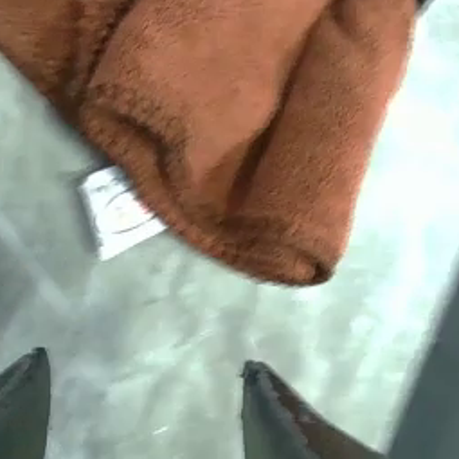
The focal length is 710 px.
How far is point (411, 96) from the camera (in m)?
0.298
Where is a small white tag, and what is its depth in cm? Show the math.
Position in the image: (119, 211)
Endpoints: (94, 172), (132, 245)
Size in pixels = √((132 − 94)² + (245 − 172)²) = 82 px
True size ≈ 2.5 cm
Distance = focal length × true size / size in pixels = 710 × 2.5 / 82 = 21.6 cm
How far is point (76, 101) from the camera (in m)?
0.190
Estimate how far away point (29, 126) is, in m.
0.188
